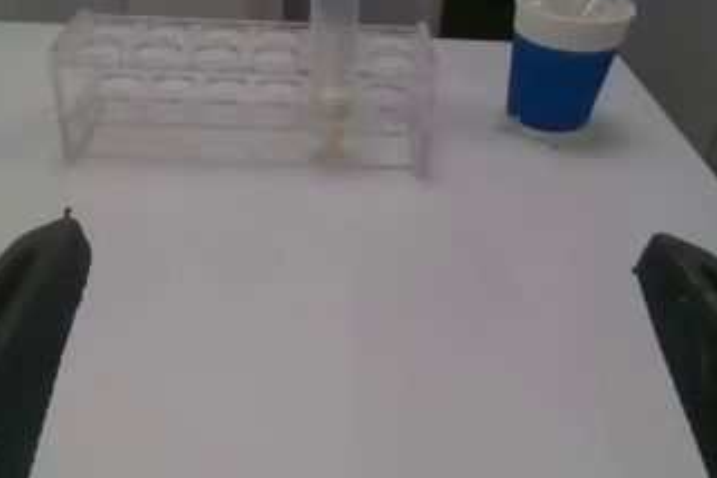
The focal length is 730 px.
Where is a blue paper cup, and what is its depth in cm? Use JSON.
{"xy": [563, 48], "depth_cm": 47.1}
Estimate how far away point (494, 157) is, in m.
0.496
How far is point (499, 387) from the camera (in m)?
0.334
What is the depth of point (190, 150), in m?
0.481
